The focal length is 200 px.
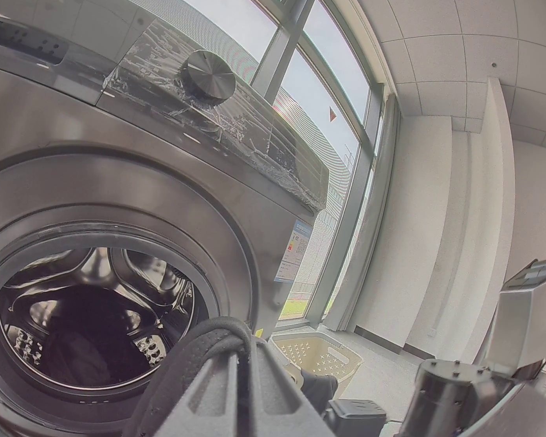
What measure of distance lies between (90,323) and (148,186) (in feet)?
1.442

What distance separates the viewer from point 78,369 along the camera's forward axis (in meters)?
0.216

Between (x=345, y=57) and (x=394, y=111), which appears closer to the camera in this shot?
(x=345, y=57)

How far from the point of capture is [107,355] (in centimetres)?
29.5

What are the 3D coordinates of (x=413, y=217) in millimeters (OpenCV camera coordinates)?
(1552, -24, 2062)

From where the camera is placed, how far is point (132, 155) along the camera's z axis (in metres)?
0.149

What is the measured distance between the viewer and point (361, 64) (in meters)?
1.896

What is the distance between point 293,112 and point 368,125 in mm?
1398

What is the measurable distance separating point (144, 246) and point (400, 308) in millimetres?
2460

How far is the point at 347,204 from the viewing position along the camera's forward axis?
208.4cm

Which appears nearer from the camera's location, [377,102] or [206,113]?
[206,113]

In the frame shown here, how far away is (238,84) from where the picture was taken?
0.723 ft

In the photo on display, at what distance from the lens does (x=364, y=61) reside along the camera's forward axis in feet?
6.333

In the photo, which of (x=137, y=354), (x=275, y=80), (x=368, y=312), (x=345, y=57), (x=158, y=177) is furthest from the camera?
(x=368, y=312)

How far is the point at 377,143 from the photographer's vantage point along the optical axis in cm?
228.5

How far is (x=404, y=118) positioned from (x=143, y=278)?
130.52 inches

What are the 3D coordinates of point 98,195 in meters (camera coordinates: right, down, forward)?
(-0.150, -0.023, 0.138)

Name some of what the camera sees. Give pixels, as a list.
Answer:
- cloth [195,353]
